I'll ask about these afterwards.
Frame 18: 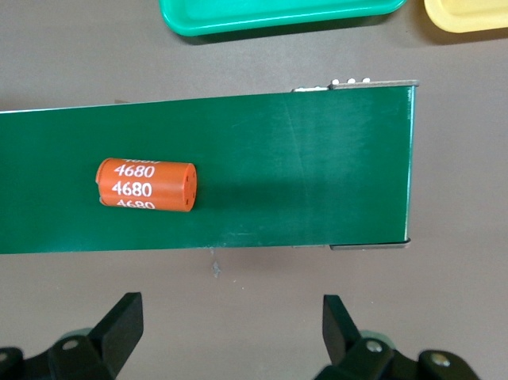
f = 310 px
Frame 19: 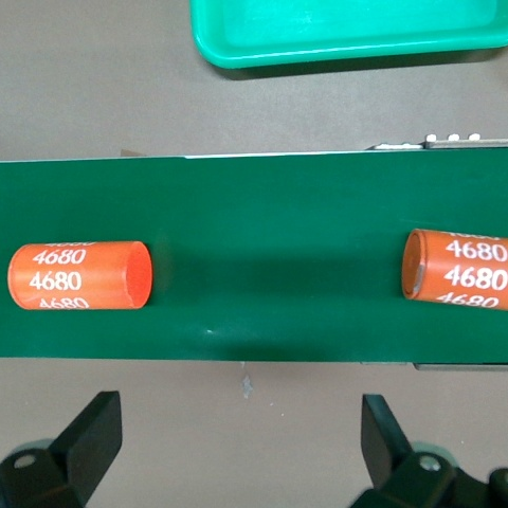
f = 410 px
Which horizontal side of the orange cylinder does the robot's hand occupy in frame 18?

right

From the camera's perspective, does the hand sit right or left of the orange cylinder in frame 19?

left

